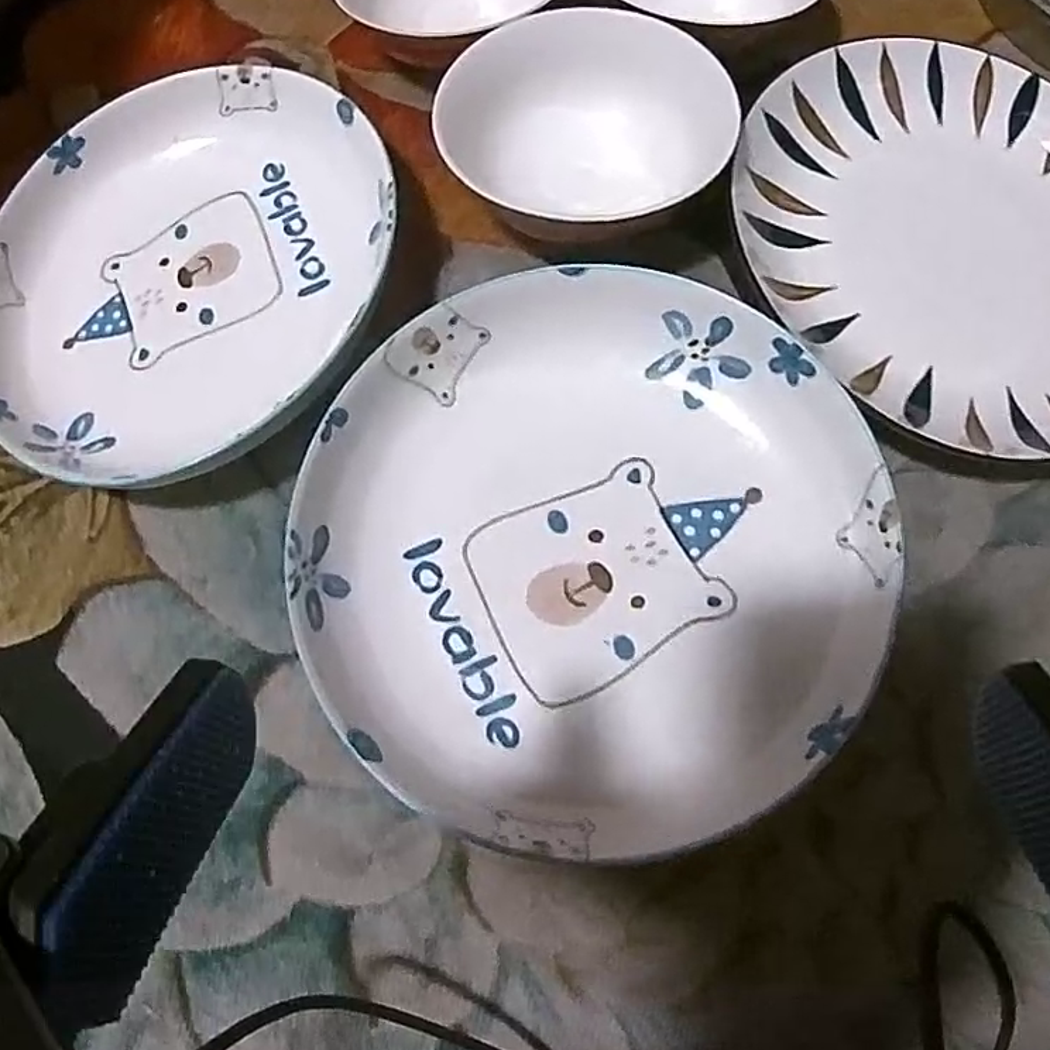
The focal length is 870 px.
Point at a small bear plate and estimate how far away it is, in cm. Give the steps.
Position in the image: (592, 549)
Endpoints: (287, 563), (901, 563)
Span in the image = 901 - 287 = 614 px
Actual span ≈ 18.5 cm
Depth = focal length · actual span / span in the image = 870 · 18.5 / 614 = 26.2 cm
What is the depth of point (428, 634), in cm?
26.4
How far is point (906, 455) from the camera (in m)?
0.304
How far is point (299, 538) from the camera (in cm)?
24.6
